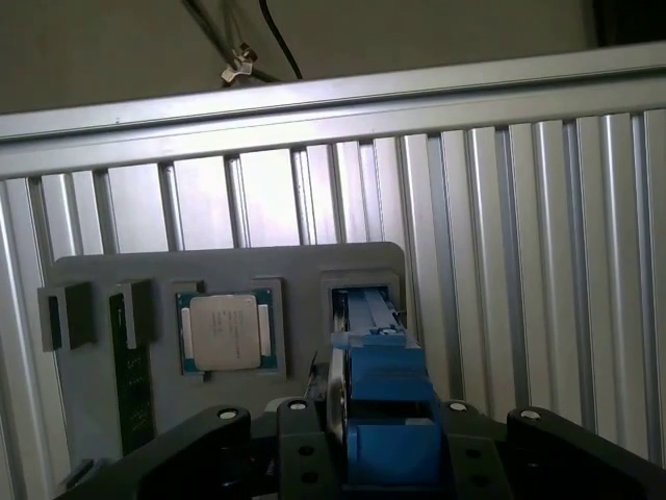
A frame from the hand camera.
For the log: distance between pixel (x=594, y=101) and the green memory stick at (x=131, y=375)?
approx. 323 millimetres
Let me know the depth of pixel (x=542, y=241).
approx. 256 millimetres
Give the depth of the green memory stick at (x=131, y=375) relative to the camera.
approx. 231 millimetres
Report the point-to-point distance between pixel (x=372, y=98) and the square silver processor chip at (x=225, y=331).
approx. 164 millimetres
